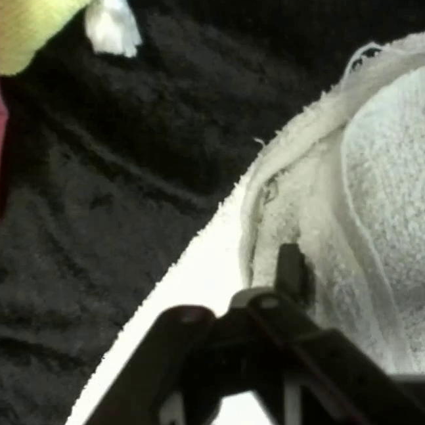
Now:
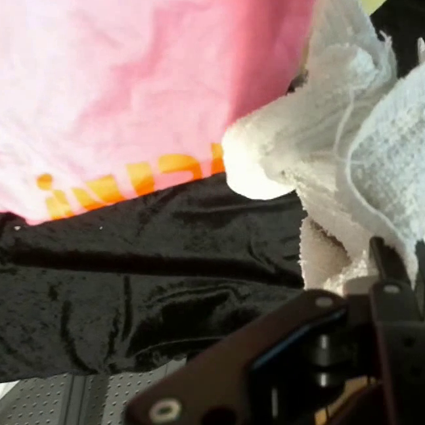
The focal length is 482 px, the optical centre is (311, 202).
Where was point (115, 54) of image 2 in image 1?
out of view
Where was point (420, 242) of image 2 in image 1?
moved
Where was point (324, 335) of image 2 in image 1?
on the gripper
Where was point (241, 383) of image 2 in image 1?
on the gripper
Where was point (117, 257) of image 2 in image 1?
out of view
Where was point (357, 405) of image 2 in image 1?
on the gripper
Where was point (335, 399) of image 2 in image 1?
on the gripper
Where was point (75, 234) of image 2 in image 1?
out of view
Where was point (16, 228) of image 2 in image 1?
out of view
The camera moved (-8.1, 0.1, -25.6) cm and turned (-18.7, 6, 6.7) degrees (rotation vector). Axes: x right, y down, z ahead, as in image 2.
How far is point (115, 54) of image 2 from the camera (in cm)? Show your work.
In image 1: out of view, so can't triangulate
Depth ≈ 29.4 cm
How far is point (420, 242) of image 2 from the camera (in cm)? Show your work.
In image 1: it moved, so can't triangulate
Depth ≈ 16.1 cm
